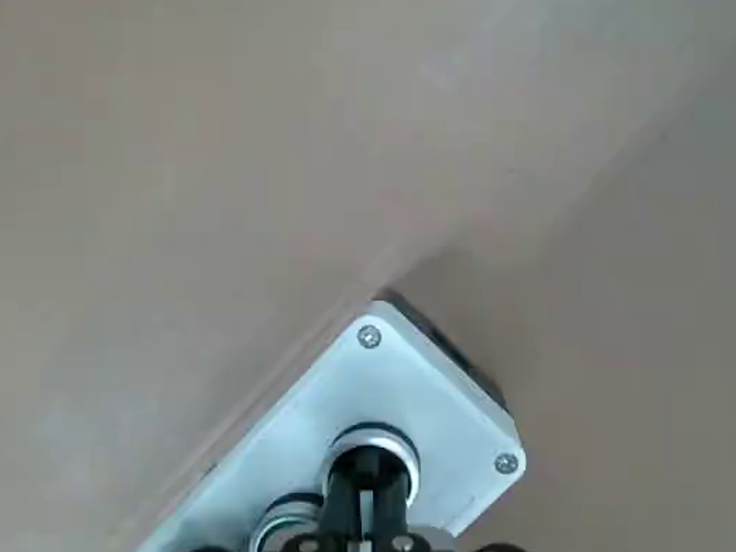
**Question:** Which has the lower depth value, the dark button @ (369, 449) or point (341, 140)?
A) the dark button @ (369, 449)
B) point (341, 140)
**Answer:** A

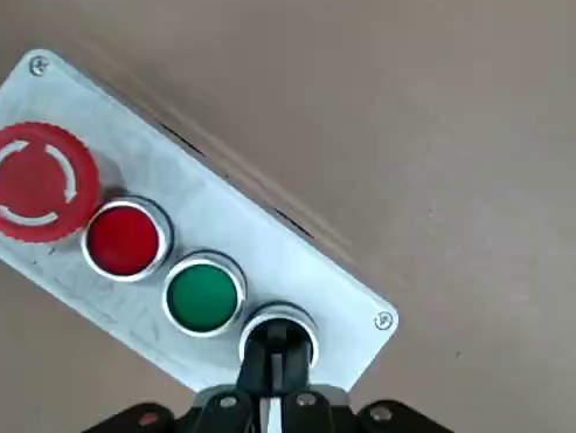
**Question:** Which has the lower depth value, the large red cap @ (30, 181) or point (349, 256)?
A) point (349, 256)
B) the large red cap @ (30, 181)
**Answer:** B

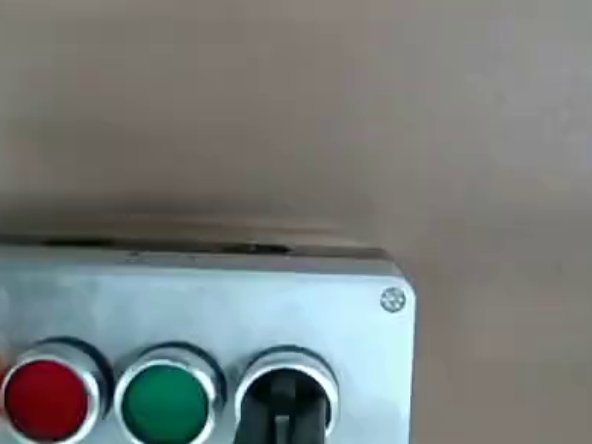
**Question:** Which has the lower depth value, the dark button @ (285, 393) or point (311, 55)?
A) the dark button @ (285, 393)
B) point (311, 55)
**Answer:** A

